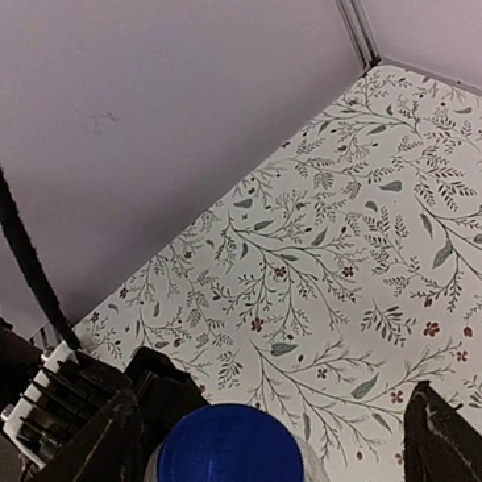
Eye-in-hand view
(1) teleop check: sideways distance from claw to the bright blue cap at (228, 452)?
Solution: 0.9 cm left.
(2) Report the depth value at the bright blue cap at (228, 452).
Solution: 7.7 cm.
